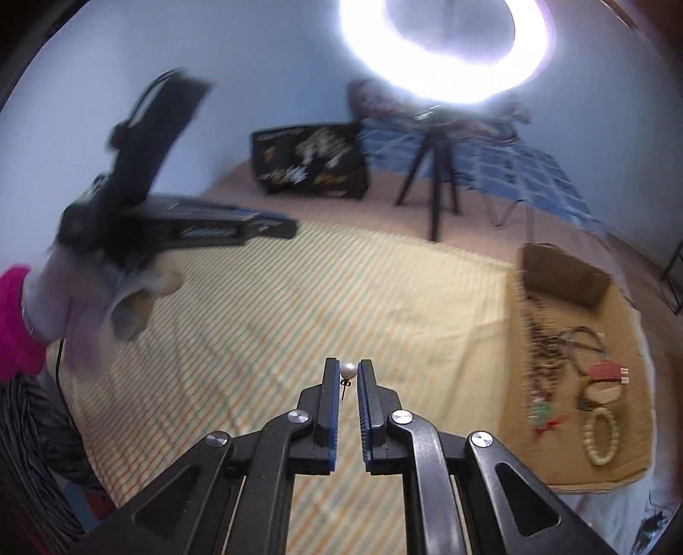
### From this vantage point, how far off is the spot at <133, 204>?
Close to 9.9 centimetres.

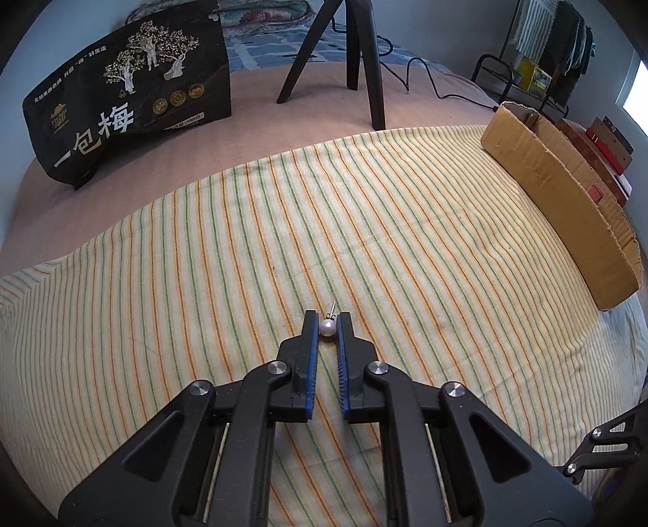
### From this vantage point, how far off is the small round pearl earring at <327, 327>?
Close to 12.1 centimetres.

